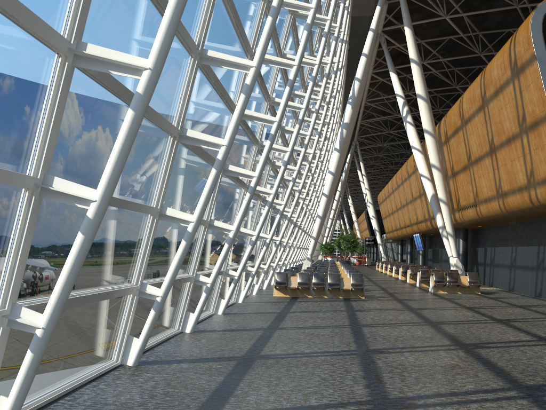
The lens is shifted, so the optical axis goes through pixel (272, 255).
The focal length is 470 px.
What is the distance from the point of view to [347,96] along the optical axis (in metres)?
37.7

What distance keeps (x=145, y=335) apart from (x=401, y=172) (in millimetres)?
31277

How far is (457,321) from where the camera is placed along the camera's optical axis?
11.4 metres

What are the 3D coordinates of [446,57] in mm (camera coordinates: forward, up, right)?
(38279, 16162, 14089)

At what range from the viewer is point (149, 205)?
6.35 meters

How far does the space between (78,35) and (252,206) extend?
32.3ft

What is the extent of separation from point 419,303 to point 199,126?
10498 mm

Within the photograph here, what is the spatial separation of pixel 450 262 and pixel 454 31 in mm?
19122

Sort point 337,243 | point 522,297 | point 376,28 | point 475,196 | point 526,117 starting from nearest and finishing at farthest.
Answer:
1. point 526,117
2. point 522,297
3. point 475,196
4. point 376,28
5. point 337,243

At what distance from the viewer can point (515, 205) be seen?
1596 cm

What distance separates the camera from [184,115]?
650 centimetres

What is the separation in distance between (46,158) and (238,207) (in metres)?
8.01

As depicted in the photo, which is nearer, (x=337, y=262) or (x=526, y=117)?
(x=526, y=117)

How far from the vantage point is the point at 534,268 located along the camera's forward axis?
18524 millimetres

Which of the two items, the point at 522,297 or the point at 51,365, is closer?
the point at 51,365

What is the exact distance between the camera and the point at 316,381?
5927mm

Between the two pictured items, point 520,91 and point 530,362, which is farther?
point 520,91

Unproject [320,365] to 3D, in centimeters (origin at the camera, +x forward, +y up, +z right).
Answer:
(679, -158, 68)

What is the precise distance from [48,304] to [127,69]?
200 cm

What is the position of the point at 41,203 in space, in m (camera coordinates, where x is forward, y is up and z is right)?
(3.95, 0.44, -1.95)

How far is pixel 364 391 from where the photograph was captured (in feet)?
18.3

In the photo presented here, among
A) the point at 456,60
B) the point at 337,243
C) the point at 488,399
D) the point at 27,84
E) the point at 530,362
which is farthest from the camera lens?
the point at 337,243

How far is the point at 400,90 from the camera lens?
26728 mm
